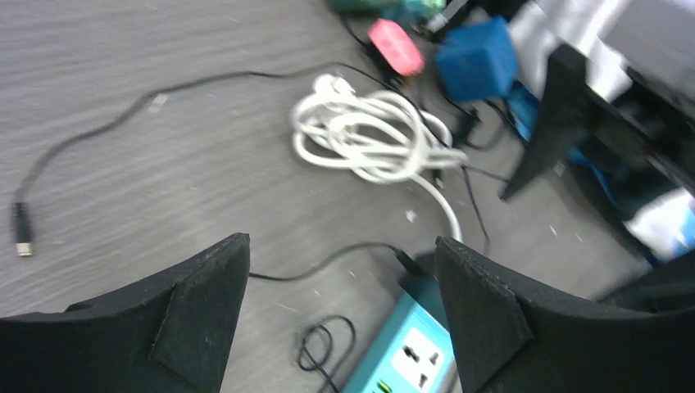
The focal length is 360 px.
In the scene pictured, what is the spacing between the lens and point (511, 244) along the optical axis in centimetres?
37.1

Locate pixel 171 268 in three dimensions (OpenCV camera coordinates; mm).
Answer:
(-50, 20, 100)

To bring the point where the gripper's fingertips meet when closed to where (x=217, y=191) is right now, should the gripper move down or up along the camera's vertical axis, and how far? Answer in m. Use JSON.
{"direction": "up", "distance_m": 0.023}

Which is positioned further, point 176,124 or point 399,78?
point 399,78

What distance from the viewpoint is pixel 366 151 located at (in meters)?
0.310

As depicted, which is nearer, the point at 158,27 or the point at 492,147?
the point at 158,27

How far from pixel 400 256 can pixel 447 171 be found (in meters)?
0.113

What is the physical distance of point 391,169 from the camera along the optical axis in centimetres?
32.1

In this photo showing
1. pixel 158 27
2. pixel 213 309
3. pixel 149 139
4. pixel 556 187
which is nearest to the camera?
pixel 213 309

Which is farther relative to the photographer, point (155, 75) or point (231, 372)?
point (155, 75)

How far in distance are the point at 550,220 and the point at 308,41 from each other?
0.330m

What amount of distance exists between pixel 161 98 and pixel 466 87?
0.292 m

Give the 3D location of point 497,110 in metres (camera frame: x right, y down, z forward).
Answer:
(0.181, -0.106, 0.424)

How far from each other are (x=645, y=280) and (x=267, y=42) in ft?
1.129

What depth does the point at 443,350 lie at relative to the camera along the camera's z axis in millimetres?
273

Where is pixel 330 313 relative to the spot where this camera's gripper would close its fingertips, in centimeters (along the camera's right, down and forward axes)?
(-1.1, 7.4, 13.6)

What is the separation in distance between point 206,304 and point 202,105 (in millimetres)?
240

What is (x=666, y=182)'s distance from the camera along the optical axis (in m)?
0.369

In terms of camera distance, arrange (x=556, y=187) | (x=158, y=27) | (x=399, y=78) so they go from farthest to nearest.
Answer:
1. (x=556, y=187)
2. (x=399, y=78)
3. (x=158, y=27)

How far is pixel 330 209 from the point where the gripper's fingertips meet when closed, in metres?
0.163

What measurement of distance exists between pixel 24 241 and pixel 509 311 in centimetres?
28.7

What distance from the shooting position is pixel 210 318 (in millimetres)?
106

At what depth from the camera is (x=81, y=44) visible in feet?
0.918

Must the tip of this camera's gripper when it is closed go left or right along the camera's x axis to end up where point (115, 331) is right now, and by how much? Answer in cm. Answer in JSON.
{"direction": "left", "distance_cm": 3.9}

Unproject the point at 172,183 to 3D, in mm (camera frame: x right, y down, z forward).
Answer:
(-135, -12, 273)

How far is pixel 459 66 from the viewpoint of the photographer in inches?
14.16

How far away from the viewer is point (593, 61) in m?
0.358
